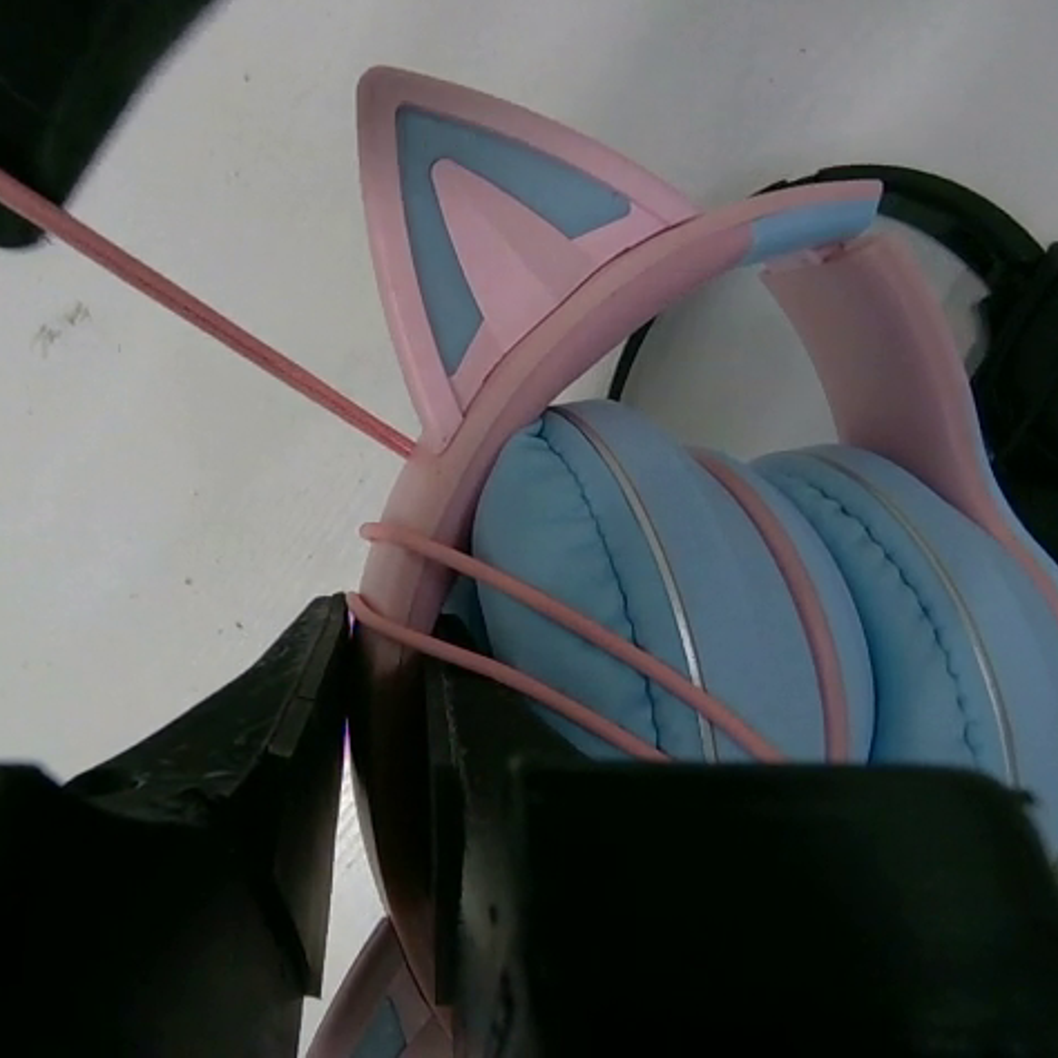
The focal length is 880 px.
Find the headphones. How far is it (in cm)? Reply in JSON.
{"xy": [847, 601], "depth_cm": 12.4}
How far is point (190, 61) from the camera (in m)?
0.340
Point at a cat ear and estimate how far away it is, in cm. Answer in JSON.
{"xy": [494, 204], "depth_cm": 12.9}
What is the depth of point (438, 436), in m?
0.125
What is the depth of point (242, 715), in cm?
9.5
